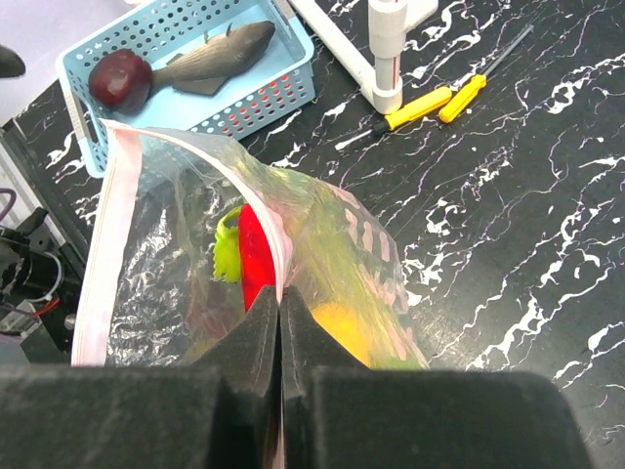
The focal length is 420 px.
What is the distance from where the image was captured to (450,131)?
50.1 cm

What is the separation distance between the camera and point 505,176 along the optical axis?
1.558 feet

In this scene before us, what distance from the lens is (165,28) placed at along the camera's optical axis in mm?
581

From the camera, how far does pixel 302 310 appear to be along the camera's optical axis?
11.7cm

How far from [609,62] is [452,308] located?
0.330m

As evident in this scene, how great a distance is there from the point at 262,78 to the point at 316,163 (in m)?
0.146

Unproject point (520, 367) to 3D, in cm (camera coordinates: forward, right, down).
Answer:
(41.8, 20.1, 12.9)

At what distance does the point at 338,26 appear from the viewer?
573 mm

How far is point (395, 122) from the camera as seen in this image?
502 millimetres

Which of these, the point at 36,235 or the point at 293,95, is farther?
the point at 36,235

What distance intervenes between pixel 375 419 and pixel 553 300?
1.526 ft

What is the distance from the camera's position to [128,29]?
0.555 metres

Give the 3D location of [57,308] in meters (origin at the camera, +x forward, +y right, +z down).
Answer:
(0.515, -0.325, 0.094)

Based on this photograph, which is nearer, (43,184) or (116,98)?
(116,98)

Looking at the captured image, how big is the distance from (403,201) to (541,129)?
0.169m

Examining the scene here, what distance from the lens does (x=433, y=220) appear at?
474 mm

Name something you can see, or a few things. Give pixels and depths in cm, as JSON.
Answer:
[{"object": "fish", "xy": [217, 55], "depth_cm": 55.1}]

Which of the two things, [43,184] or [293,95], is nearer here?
[293,95]
